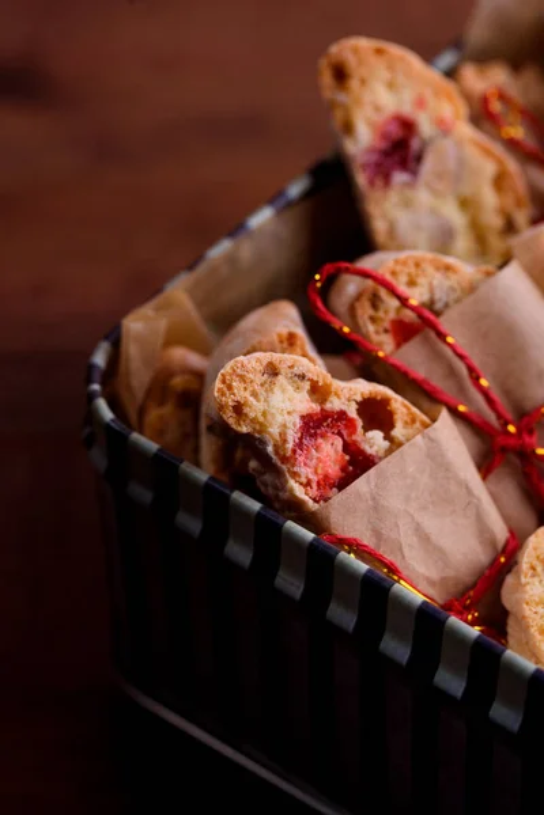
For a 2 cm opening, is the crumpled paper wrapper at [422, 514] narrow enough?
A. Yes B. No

B.

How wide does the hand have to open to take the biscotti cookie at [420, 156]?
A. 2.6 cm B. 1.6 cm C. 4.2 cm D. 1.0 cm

C.

